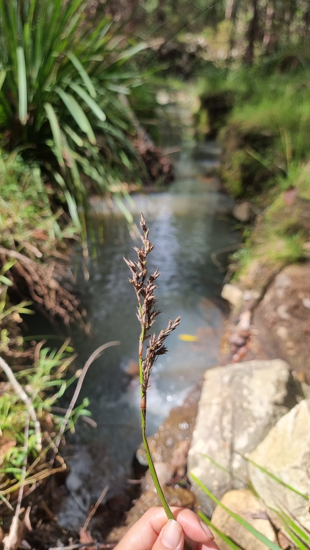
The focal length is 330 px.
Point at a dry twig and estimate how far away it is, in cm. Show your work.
Location: (79, 389)
Edge pixels: (50, 464), (107, 342)
Span in the image = √((107 - 50)² + (464 - 342)²) = 135 px
Actual span ≈ 33.5 cm
Depth = focal length · actual span / span in the image = 330 · 33.5 / 135 = 81.9 cm
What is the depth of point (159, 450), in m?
0.72
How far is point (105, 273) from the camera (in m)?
1.09
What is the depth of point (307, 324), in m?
0.85
